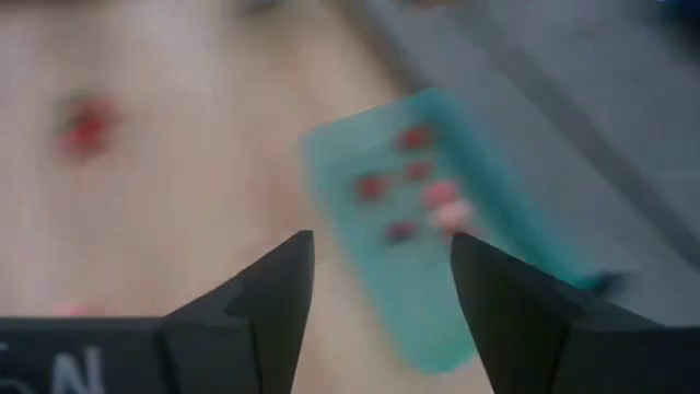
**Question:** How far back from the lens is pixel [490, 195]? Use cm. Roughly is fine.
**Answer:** Roughly 41 cm.

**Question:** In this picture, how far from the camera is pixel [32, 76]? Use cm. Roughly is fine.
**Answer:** Roughly 44 cm.

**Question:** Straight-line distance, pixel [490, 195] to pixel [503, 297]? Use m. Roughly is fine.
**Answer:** Roughly 0.35 m.

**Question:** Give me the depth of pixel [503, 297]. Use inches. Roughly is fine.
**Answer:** Roughly 3 in.

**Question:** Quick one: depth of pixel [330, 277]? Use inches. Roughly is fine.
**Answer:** Roughly 14 in.

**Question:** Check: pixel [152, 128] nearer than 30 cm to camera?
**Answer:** No.

